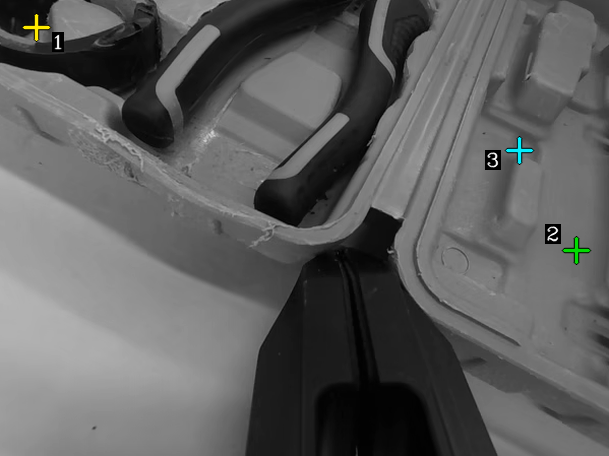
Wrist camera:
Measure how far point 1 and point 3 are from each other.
5.7 inches
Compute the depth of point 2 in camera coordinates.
4.3 inches
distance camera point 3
4.8 inches
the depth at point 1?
4.3 inches
